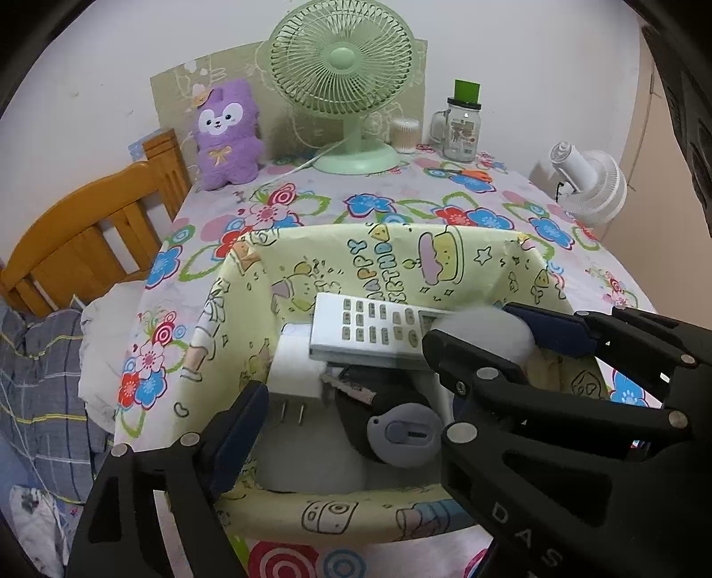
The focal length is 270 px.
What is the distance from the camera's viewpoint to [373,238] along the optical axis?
0.161 metres

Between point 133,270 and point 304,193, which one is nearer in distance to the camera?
point 304,193

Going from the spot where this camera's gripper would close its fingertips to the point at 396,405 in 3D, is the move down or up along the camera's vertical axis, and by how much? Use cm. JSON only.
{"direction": "down", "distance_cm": 2.2}

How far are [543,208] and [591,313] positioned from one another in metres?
0.406

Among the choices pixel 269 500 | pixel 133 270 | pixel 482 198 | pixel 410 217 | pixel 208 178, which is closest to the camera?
pixel 269 500

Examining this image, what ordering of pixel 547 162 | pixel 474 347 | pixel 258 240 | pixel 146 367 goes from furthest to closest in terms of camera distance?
pixel 547 162, pixel 146 367, pixel 258 240, pixel 474 347

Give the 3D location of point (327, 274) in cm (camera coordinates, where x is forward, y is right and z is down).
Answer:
(17.7, -2.0, -2.3)

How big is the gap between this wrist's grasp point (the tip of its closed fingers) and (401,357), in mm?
46

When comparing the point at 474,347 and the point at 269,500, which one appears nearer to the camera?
the point at 269,500

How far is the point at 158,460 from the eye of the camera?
57 mm

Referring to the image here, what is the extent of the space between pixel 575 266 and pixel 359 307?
317 mm

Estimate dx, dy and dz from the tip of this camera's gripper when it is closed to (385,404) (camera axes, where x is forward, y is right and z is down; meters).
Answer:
(0.028, 0.017, 0.022)

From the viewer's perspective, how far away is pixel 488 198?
0.384 m

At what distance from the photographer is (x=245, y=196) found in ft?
1.318

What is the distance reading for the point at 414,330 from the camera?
0.596ft

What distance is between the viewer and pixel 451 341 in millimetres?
104

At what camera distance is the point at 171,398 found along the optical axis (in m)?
0.186

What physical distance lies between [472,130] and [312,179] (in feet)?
1.132

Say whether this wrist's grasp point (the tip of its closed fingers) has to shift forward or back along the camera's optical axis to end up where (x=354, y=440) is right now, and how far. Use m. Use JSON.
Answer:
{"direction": "forward", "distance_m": 0.019}

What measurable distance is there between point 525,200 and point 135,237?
2.815ft

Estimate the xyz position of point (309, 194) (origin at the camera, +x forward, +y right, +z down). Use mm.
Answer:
(391, -76, -180)

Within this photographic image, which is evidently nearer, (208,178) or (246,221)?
(246,221)

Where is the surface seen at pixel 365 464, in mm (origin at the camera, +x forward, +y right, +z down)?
(155, 5, 98)

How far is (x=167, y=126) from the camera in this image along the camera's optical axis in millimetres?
369

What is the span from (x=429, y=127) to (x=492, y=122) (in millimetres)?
207

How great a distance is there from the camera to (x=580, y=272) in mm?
277

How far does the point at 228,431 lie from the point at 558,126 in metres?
1.067
